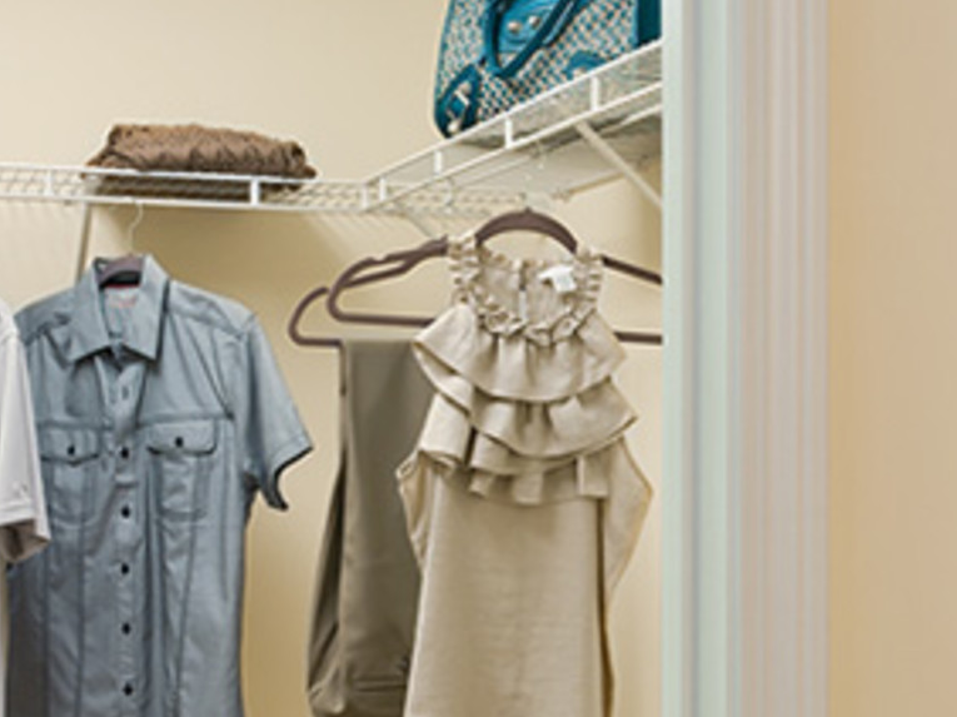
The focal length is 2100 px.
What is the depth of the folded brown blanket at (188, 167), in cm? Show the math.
Edges: (87, 163), (316, 170)
Real span ≈ 36.4 cm
Span in pixels = sqrt((316 - 87)^2 + (170 - 163)^2) = 229 px
Distance = focal length * real span / span in pixels = 2100 * 36.4 / 229 = 333.8 cm
